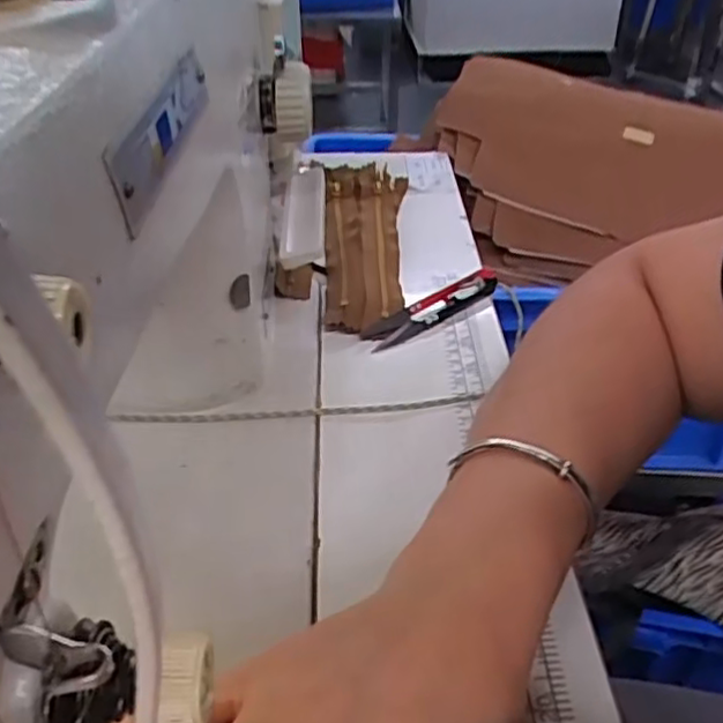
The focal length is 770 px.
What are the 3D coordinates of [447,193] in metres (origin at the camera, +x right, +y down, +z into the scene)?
(0.071, -0.138, 0.631)

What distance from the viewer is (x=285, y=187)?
50.6cm

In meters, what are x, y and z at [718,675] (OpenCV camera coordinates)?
(0.369, 0.324, 0.794)

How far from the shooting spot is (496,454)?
311 mm

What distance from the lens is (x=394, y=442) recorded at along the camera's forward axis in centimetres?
39.6

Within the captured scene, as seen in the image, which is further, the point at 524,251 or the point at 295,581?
the point at 524,251

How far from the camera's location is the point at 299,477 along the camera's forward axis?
37.5 cm

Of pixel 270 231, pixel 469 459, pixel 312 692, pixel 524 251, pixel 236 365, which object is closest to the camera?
pixel 312 692

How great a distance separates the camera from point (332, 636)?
9.94 inches

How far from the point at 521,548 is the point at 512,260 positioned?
0.456 m

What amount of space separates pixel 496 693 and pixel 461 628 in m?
0.022

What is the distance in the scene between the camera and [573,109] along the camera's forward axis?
0.733 metres

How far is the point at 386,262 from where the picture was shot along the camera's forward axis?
1.684 feet

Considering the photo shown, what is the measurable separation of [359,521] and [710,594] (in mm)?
557

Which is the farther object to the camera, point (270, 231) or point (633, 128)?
point (633, 128)

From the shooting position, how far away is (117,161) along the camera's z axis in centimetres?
18.8

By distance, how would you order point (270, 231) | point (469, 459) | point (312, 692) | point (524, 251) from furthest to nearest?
point (524, 251)
point (270, 231)
point (469, 459)
point (312, 692)

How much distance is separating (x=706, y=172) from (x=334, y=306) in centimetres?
53.0

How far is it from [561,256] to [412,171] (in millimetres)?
153

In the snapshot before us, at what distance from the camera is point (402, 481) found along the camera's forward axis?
1.227 ft

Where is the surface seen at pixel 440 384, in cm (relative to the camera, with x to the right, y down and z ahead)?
(4.4, 1.3, 42.9)

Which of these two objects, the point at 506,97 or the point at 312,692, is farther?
the point at 506,97

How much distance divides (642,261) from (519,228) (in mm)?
309
